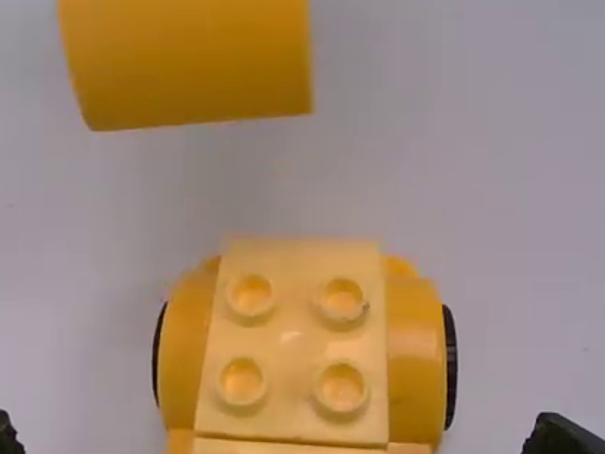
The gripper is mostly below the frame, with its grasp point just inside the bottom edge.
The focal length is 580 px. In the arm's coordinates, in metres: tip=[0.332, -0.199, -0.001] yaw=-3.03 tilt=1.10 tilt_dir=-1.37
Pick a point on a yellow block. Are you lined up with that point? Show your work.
Yellow block: pixel (184, 16)
Where the gripper would land, going straight down: (269, 444)
Gap right in the image ≈ -0.003 m
Gap up in the image ≈ 0.038 m
Image right, in the arm's axes = (cos(yaw), sin(yaw)) = (cos(-3.03), sin(-3.03)) = (-0.994, -0.111)
Image up, in the arm's axes = (-sin(yaw), cos(yaw)) = (0.111, -0.994)
Move = gap right × image right + gap up × image up = -0.003 × (-0.994, -0.111) + 0.038 × (0.111, -0.994) = (0.007, -0.037) m
Goal = tip + move = (0.332, -0.199) + (0.007, -0.037) = (0.339, -0.236) m
Distance to move = √(0.007² + (-0.037)²) = 0.038 m
Lined up (within 0.02 m)? 0.038 ≥ 0.02, so no
